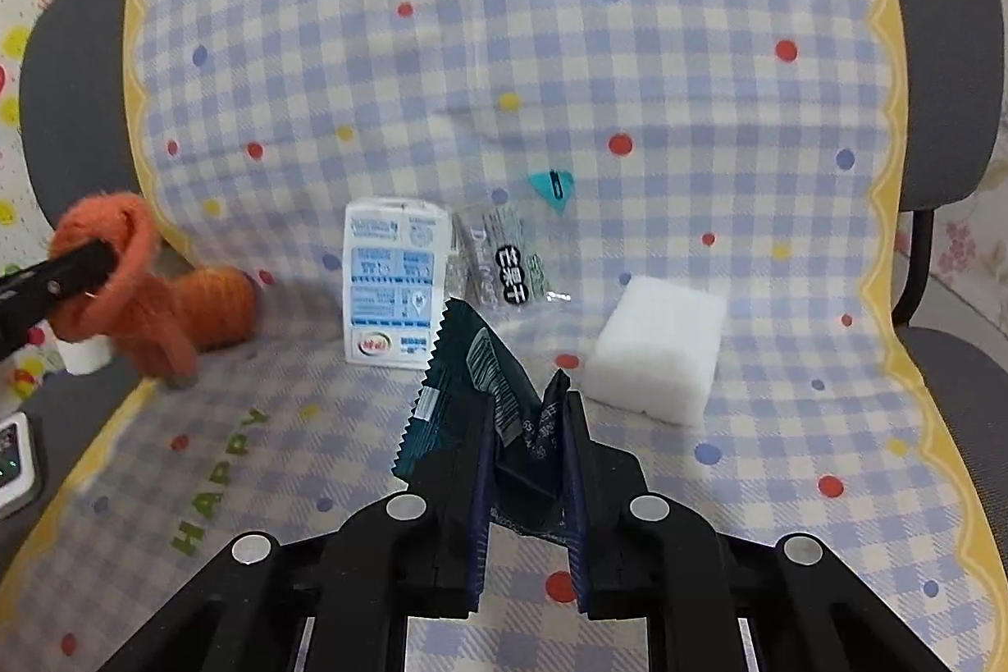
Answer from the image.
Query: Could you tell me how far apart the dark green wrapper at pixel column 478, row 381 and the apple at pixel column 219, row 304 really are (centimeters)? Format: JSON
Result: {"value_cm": 31.5}
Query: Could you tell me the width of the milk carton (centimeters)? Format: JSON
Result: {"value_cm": 6.6}
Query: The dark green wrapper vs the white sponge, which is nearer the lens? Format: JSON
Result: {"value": "dark green wrapper"}
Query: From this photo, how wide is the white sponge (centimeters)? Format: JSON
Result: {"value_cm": 7.0}
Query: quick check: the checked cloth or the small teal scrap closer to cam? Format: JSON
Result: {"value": "checked cloth"}
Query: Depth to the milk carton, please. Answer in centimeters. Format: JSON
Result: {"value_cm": 31.4}
